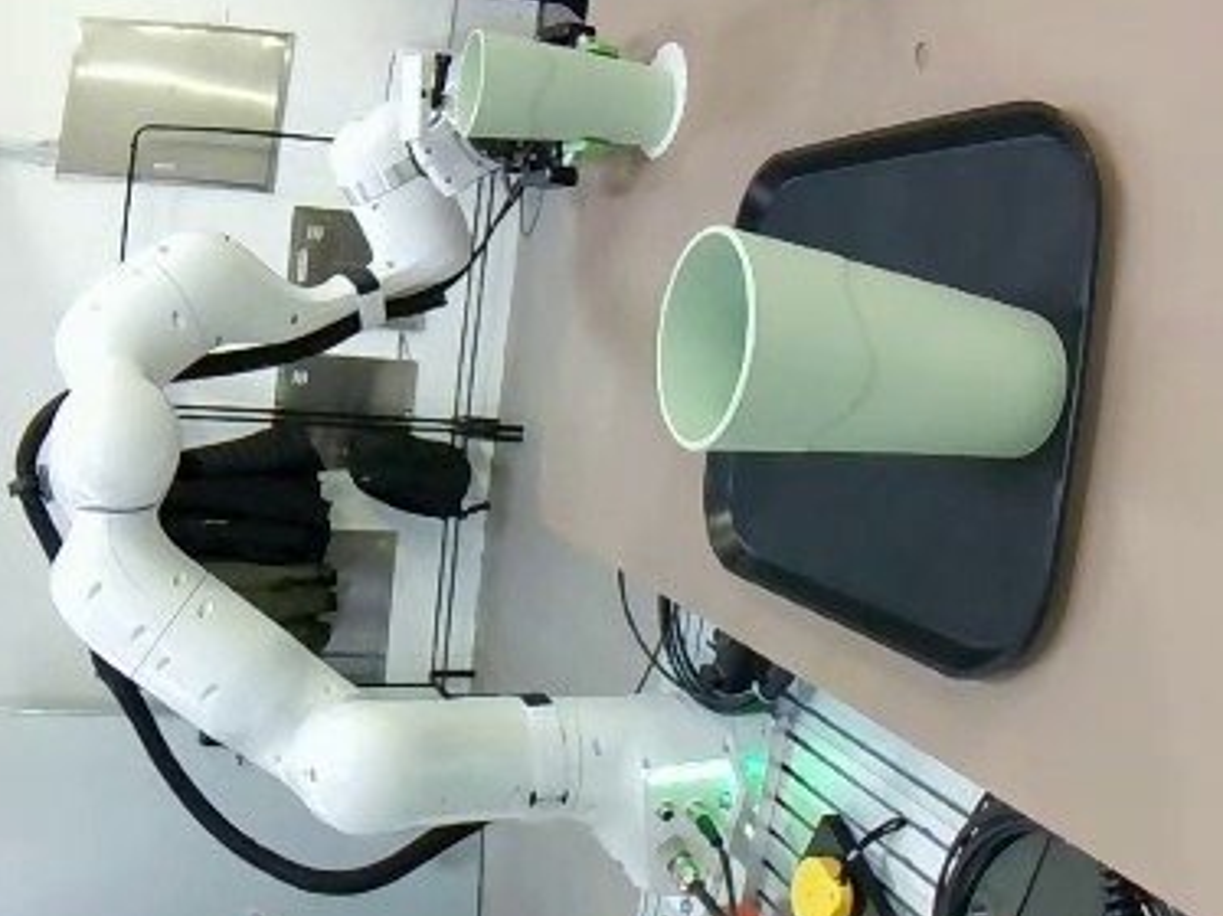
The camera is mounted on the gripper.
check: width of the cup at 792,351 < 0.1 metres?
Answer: Yep
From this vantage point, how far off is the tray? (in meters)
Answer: 0.574 metres
